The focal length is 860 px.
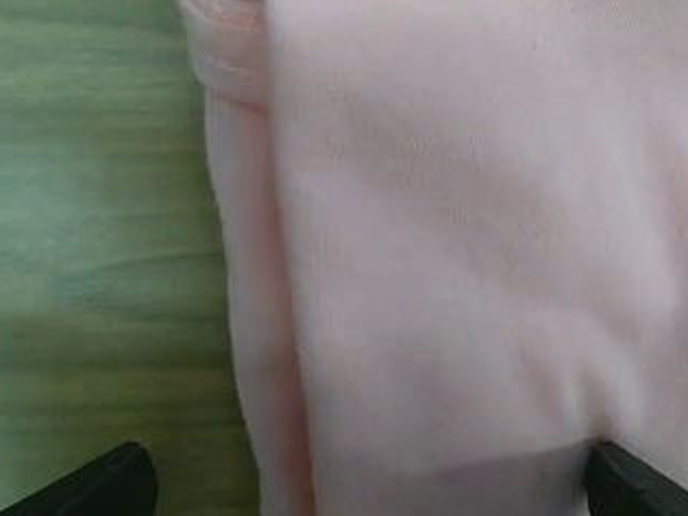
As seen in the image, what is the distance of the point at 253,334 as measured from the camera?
0.14 m

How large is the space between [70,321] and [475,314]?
69 millimetres

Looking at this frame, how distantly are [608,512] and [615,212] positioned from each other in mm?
50

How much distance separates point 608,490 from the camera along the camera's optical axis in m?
0.13

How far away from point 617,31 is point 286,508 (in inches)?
3.82

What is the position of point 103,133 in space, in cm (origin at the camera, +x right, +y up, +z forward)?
(-4.0, 2.0, 14.8)

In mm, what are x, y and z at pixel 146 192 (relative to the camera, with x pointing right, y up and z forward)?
(-33, 11, 150)

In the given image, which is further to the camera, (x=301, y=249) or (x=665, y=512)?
(x=301, y=249)

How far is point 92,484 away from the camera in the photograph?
12.4 centimetres

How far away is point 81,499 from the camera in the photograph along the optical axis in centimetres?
11.9

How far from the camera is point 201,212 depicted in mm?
152

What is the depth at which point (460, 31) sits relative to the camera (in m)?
0.14

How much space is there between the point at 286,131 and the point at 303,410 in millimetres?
44

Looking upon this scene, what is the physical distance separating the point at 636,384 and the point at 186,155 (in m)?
0.09

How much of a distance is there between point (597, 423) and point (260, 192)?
0.07m

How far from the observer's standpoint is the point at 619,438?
144 mm

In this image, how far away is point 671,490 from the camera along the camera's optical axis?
113 millimetres

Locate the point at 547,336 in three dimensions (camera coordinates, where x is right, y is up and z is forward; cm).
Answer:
(3.4, -1.3, 13.8)

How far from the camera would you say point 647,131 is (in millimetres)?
143

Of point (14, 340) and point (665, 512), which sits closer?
point (665, 512)

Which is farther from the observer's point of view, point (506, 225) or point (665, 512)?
point (506, 225)
